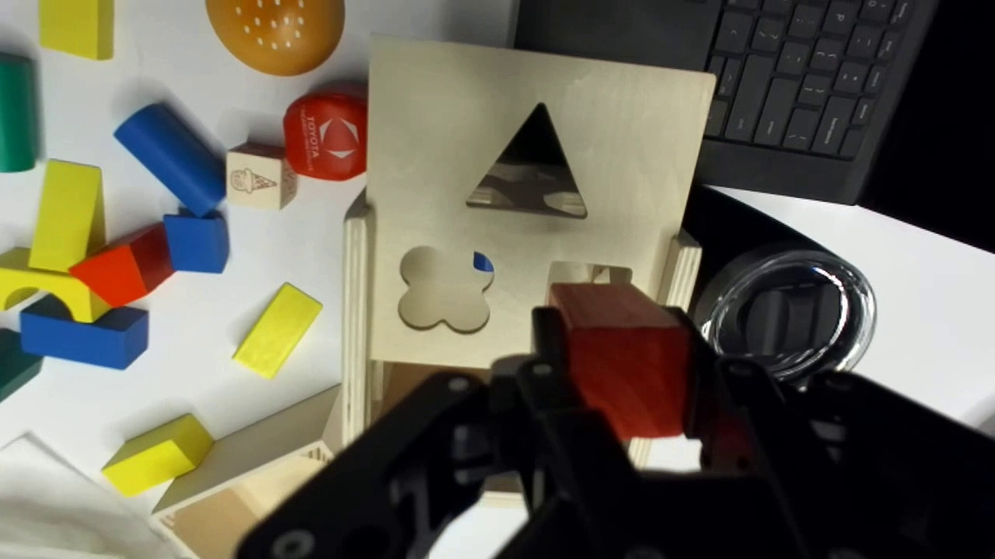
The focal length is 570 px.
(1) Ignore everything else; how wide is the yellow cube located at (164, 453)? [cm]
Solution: 3.7cm
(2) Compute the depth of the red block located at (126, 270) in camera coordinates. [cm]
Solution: 32.2cm
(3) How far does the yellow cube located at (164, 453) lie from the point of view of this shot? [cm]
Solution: 38.3cm
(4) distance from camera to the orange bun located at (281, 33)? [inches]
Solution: 11.6in
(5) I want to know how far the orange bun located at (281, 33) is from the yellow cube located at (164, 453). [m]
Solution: 0.283m
